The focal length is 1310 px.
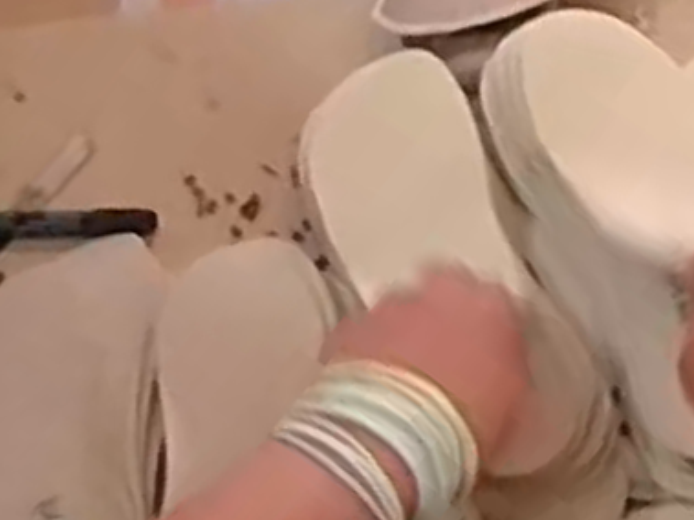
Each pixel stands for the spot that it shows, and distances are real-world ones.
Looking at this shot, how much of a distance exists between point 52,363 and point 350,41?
265 mm

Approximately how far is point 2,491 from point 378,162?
241mm

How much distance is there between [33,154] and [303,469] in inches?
17.03

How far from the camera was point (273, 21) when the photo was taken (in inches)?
33.77

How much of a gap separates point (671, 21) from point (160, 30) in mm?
336

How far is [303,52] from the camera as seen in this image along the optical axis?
81.6cm

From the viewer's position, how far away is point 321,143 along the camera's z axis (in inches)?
28.68

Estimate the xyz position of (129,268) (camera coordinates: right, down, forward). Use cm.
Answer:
(-11.4, 0.3, 71.9)

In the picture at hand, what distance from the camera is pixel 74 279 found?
0.724 meters

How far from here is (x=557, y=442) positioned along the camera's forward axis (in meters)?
0.561

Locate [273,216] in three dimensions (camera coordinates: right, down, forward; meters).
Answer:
(-0.040, -0.025, 0.742)

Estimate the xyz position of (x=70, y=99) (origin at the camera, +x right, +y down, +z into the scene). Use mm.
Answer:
(-169, -100, 832)

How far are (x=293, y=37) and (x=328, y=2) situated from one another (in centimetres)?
3.4

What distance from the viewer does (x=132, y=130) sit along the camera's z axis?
2.632 ft

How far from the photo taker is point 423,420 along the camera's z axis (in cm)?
46.3

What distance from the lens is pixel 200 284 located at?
0.686 m

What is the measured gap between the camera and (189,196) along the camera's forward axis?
2.487 feet

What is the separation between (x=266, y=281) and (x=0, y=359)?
14.1 cm
